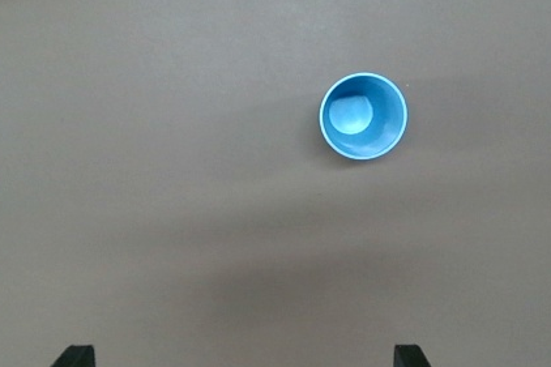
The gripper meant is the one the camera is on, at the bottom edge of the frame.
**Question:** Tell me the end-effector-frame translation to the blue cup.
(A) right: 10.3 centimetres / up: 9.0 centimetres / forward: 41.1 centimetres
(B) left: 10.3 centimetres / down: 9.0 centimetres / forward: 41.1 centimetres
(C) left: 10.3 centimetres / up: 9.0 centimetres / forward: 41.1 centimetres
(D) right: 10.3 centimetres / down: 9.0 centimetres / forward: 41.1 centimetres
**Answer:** (A) right: 10.3 centimetres / up: 9.0 centimetres / forward: 41.1 centimetres

